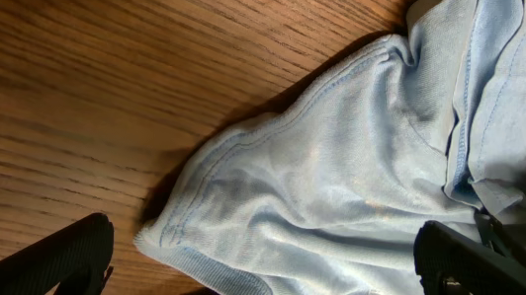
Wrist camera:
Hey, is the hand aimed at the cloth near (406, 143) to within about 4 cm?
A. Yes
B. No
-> B
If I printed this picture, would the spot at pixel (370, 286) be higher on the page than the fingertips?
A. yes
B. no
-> B
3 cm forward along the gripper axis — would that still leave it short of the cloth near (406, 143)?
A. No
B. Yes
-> B
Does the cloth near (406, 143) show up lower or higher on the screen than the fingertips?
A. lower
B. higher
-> B
